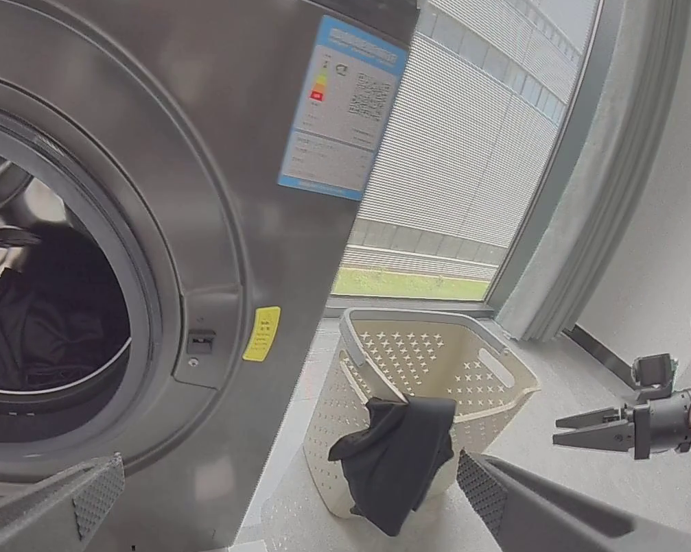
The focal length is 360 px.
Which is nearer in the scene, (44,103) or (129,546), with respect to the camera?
(44,103)

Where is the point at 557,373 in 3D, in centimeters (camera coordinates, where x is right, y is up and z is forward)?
(101.1, -44.8, 155.4)

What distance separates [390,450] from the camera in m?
0.461

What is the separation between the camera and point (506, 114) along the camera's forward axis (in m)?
1.380

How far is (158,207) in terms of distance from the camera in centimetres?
20.2

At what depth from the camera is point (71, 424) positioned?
0.844 feet

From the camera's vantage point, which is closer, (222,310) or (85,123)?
(85,123)

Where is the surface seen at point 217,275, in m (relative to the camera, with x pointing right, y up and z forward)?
(-0.090, 0.001, 0.241)

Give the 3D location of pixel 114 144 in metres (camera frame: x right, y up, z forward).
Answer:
(-0.131, 0.078, 0.172)

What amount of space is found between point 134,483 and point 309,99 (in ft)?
1.325

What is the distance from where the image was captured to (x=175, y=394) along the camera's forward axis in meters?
0.278

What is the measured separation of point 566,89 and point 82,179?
6.470 feet

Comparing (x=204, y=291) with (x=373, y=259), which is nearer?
(x=204, y=291)

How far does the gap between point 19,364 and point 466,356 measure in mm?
835

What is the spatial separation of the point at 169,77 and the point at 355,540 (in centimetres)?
75.7

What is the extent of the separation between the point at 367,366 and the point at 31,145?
0.482 metres

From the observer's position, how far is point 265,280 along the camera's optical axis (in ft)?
0.834

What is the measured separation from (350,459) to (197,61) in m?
0.518

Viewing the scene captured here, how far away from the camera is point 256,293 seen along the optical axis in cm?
25.7

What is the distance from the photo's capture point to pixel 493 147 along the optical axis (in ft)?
4.678

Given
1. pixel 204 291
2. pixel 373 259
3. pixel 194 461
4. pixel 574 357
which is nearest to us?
pixel 204 291

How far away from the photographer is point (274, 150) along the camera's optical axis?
0.211 m

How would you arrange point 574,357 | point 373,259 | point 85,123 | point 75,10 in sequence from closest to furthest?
1. point 75,10
2. point 85,123
3. point 373,259
4. point 574,357
